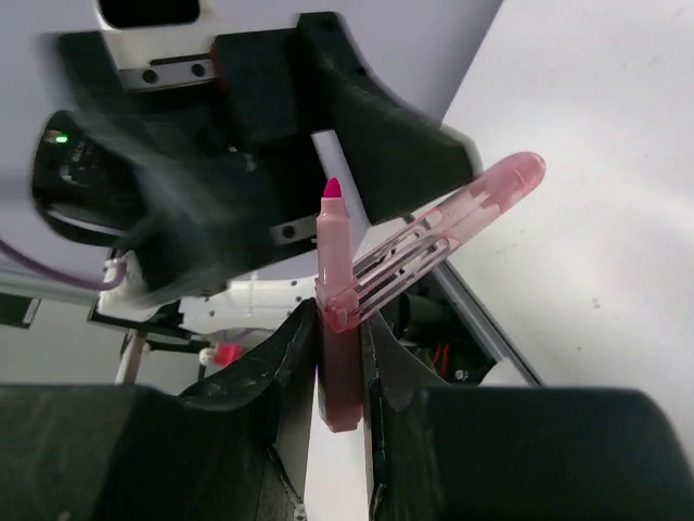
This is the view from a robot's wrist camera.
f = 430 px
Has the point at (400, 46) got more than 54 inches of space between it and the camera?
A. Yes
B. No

B

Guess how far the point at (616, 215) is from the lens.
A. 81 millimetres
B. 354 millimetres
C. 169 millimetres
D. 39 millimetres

B

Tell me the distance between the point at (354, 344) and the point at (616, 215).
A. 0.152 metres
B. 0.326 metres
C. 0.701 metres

B

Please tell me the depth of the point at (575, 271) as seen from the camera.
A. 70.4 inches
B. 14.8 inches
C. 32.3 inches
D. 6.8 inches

B

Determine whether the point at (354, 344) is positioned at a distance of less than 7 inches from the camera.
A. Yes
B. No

A

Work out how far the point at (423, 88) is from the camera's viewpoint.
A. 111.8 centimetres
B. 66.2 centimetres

B

